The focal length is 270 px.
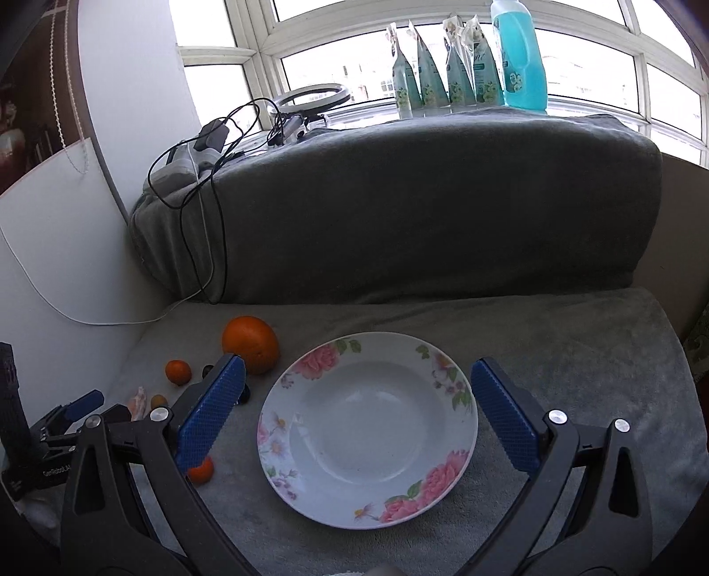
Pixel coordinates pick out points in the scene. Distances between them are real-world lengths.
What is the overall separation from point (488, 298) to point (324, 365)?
0.644ft

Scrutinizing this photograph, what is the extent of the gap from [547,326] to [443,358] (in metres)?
0.132

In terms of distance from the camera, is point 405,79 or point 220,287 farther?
point 405,79

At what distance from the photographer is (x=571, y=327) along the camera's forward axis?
0.729ft

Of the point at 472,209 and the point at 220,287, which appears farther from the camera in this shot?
the point at 220,287

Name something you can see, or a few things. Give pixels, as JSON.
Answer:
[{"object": "small orange mandarin", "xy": [202, 471]}]

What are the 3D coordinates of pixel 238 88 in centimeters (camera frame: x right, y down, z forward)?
(-41.8, -68.0, 73.1)

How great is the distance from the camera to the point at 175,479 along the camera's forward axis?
3.9 cm

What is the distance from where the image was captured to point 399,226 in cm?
28.7

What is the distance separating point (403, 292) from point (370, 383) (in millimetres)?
136

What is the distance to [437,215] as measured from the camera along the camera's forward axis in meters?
0.269

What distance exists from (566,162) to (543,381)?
0.213m

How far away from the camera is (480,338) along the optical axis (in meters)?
0.254

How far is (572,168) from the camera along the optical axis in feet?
0.632

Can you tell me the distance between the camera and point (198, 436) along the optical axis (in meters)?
0.063

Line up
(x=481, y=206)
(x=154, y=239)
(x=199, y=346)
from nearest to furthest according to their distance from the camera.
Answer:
1. (x=481, y=206)
2. (x=199, y=346)
3. (x=154, y=239)

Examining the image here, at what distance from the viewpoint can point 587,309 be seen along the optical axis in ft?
0.754

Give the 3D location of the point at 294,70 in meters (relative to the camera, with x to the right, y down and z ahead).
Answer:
(-0.240, -0.808, 0.808)
